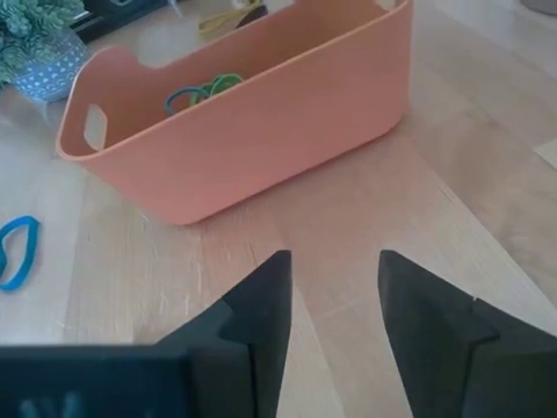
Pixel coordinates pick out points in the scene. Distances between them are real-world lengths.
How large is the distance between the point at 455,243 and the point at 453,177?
0.142 feet

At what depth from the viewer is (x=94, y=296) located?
24.1 cm

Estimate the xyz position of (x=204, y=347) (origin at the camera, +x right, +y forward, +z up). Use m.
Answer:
(-0.011, 0.057, -0.021)

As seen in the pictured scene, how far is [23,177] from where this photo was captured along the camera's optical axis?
0.384m

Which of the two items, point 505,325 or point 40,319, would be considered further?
point 40,319

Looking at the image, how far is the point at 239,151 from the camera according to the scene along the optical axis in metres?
0.210

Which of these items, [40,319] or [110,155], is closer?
[110,155]

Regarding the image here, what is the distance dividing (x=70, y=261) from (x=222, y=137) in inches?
6.13

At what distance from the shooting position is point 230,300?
74 millimetres

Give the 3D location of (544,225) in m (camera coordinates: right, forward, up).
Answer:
(0.122, 0.163, -0.008)

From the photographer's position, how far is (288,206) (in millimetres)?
230

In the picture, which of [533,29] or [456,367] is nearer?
[456,367]

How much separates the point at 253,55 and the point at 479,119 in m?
0.181

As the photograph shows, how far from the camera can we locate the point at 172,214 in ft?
0.768

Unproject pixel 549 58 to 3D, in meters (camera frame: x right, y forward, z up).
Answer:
(0.175, 0.229, 0.097)

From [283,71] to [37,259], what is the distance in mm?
234

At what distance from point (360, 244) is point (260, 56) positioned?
0.630 feet

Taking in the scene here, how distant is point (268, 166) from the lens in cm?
22.7

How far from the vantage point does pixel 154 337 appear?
20.4 cm

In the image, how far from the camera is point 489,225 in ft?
0.569

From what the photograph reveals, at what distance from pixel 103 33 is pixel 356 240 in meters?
0.580

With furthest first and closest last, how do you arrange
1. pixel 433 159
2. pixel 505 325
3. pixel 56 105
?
pixel 56 105 → pixel 433 159 → pixel 505 325

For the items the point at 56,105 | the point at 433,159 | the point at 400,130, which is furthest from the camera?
the point at 56,105
